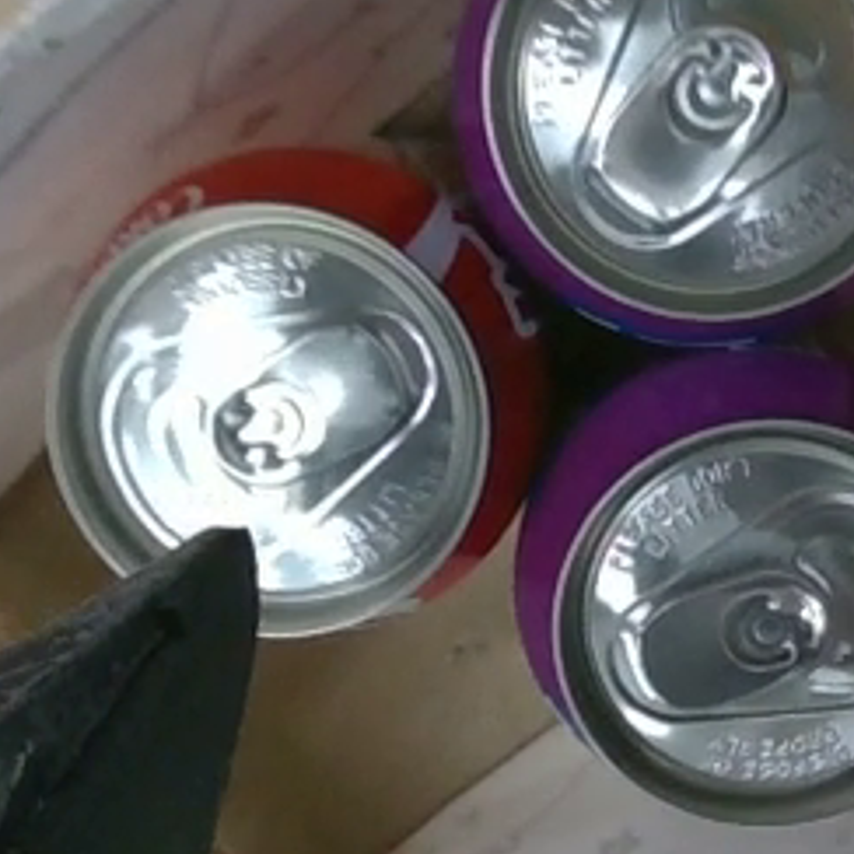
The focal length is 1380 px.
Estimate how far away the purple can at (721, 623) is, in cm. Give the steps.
True size: about 6.1 cm
Edge pixels: (656, 794), (822, 359)
Size in the image = sqrt((822 - 656)^2 + (794 - 359)^2) = 466 px
Depth = focal length * true size / size in the image = 1380 * 6.1 / 466 = 18.1 cm
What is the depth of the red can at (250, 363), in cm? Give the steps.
True size: about 5.9 cm
Edge pixels: (87, 293), (527, 482)
Size in the image = sqrt((527 - 87)^2 + (482 - 293)^2) = 479 px
Depth = focal length * true size / size in the image = 1380 * 5.9 / 479 = 17.0 cm
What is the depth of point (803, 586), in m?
0.170
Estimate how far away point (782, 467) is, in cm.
16.7
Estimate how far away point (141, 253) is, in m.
0.165
